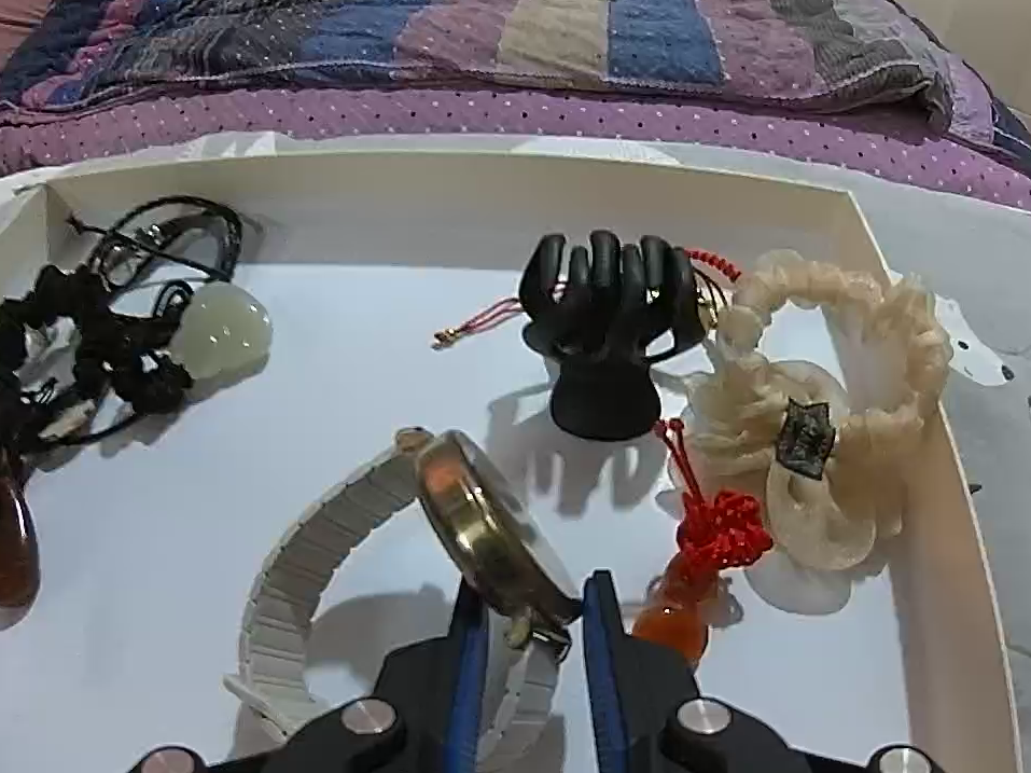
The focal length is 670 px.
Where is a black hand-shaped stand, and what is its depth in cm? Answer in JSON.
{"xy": [627, 294], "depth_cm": 15.6}
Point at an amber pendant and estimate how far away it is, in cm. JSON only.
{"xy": [4, 548], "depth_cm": 14.0}
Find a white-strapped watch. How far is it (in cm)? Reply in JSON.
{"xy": [477, 519], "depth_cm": 10.3}
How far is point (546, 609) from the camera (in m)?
0.104
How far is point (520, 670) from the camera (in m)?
0.109
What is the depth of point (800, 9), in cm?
101.5
